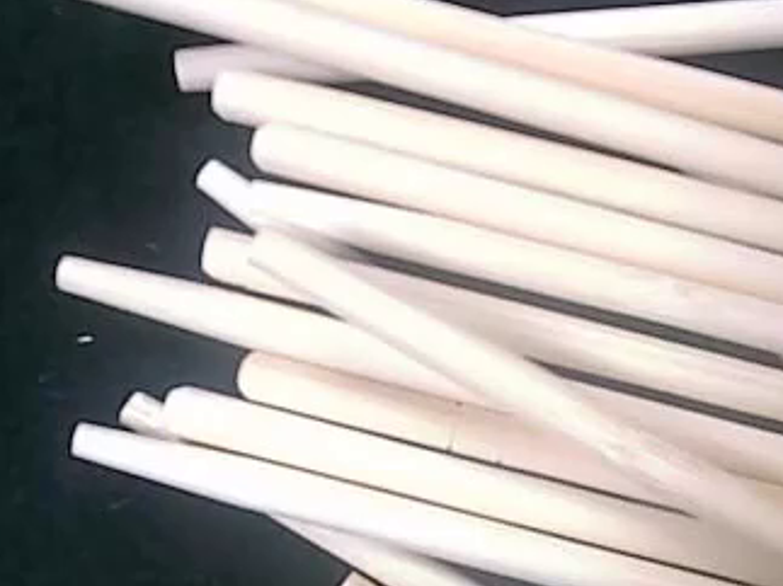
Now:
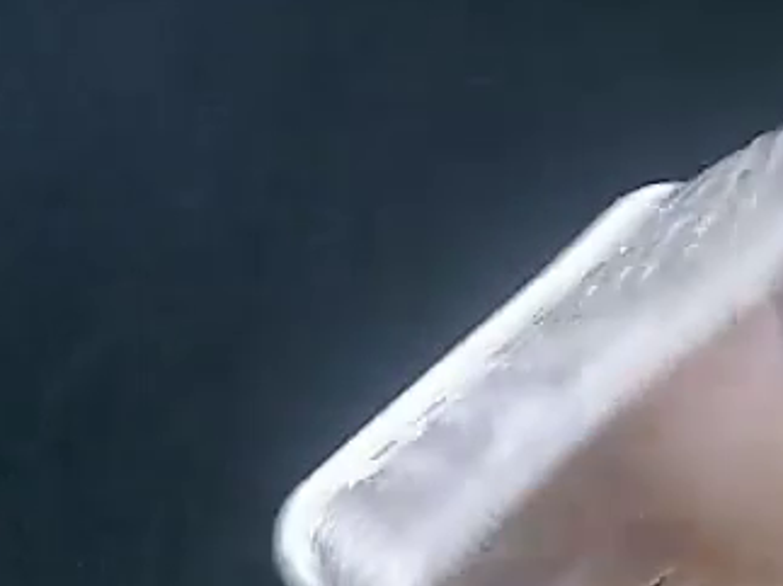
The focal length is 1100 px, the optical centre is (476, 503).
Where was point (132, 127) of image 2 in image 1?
out of view
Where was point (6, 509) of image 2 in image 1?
out of view
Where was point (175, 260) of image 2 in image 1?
out of view
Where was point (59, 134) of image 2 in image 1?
out of view
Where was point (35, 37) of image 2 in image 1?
out of view
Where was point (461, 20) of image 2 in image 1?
out of view
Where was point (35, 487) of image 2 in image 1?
out of view
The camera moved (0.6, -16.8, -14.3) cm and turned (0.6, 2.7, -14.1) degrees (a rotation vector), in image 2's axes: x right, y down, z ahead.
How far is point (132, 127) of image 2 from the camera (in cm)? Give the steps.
Same point in image 1: out of view, so can't triangulate
Estimated depth ≈ 27.9 cm
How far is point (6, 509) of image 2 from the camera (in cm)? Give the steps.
Same point in image 1: out of view, so can't triangulate
Estimated depth ≈ 27.2 cm
